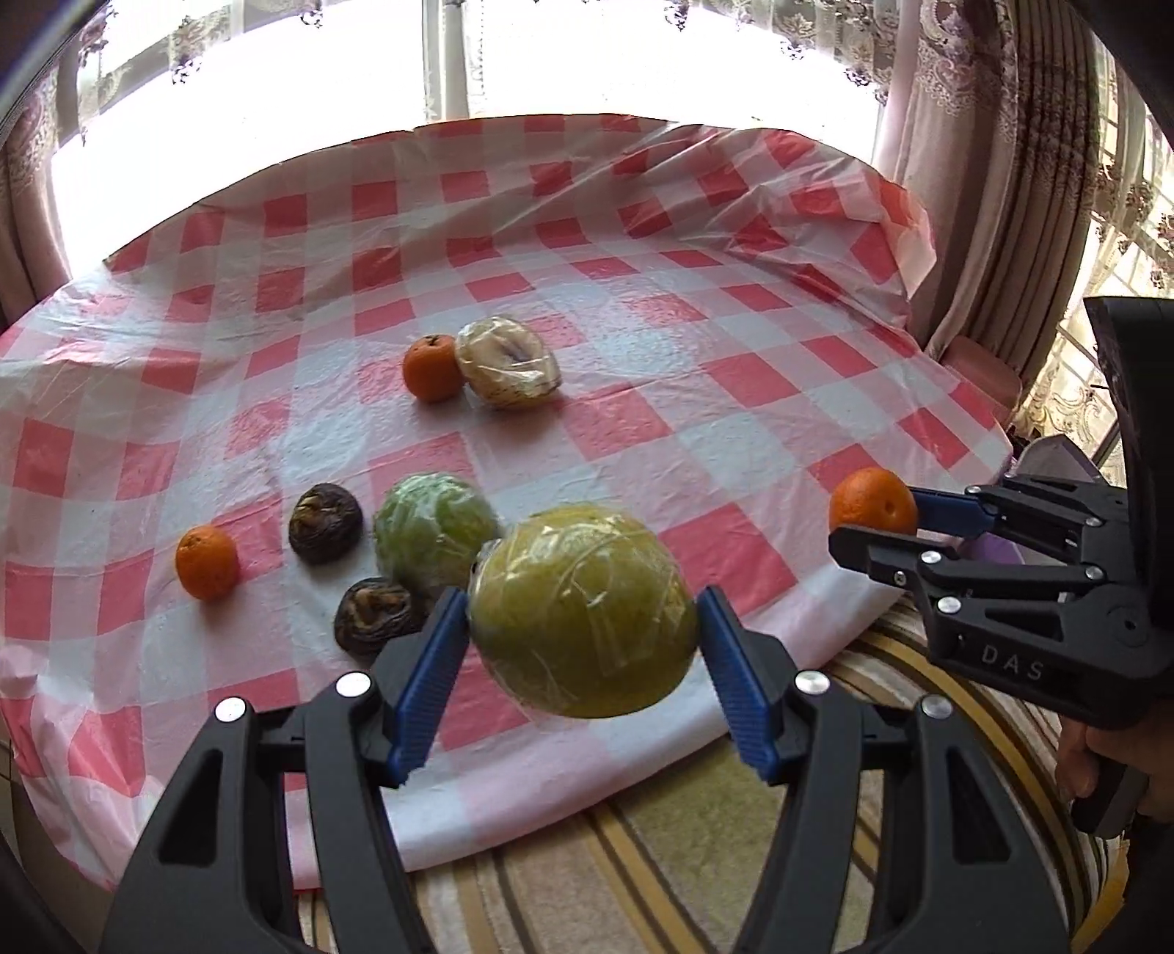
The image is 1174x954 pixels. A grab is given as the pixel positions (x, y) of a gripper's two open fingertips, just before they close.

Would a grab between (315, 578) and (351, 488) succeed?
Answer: Yes

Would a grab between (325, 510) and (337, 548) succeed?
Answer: No

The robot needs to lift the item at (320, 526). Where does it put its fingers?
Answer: [[282, 567], [379, 497]]

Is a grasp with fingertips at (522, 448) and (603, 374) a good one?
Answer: No

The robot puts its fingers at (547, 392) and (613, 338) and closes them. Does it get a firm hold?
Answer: No

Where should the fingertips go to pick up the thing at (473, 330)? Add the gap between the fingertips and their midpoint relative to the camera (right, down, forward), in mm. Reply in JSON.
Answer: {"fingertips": [[467, 409], [558, 342]], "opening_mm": 85, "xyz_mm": [-41, -67, 264]}

